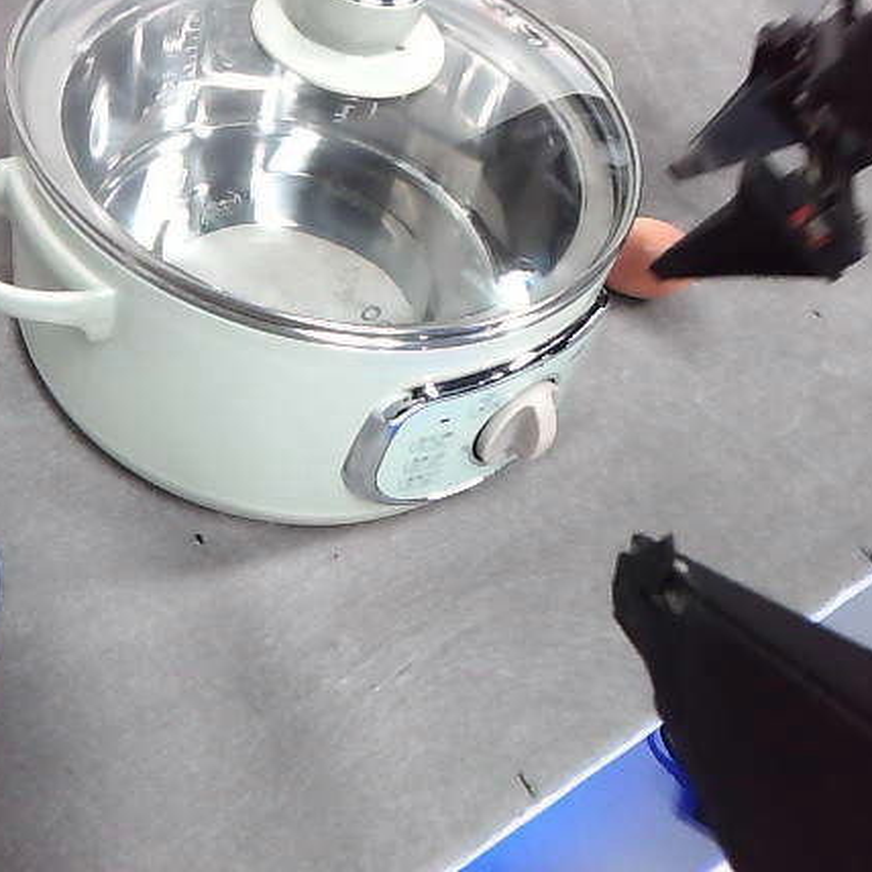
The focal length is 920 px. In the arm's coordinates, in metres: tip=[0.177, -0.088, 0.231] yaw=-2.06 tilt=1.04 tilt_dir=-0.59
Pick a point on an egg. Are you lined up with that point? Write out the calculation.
Egg: at (644, 261)
Spot straight below the gripper: below the image
Error right in the image ≈ 0.209 m
Error up in the image ≈ 0.294 m
Image right, in the arm's axes = (cos(yaw), sin(yaw)) = (cos(-2.06), sin(-2.06)) = (-0.470, -0.883)
Image up, in the arm's axes = (-sin(yaw), cos(yaw)) = (0.883, -0.470)
Move = error right · image right + error up · image up = 0.209 · (-0.470, -0.883) + 0.294 · (0.883, -0.470) = (0.161, -0.323) m
Target = tip + move = (0.177, -0.088) + (0.161, -0.323) = (0.338, -0.411) m
Length of the move = √(0.161² + (-0.323)²) = 0.361 m
Lined up (within 0.02 m)? 0.361 ≥ 0.02, so no
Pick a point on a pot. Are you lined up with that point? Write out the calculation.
Pot: at (298, 241)
Spot straight below the gripper: below the image
Error right in the image ≈ 0.027 m
Error up in the image ≈ 0.296 m
Image right, in the arm's axes = (cos(yaw), sin(yaw)) = (cos(-2.06), sin(-2.06)) = (-0.470, -0.883)
Image up, in the arm's axes = (-sin(yaw), cos(yaw)) = (0.883, -0.470)
Move = error right · image right + error up · image up = 0.027 · (-0.470, -0.883) + 0.296 · (0.883, -0.470) = (0.249, -0.163) m
Target = tip + move = (0.177, -0.088) + (0.249, -0.163) = (0.426, -0.251) m
Length of the move = √(0.249² + (-0.163)²) = 0.298 m
Lined up (within 0.02 m)? 0.298 ≥ 0.02, so no
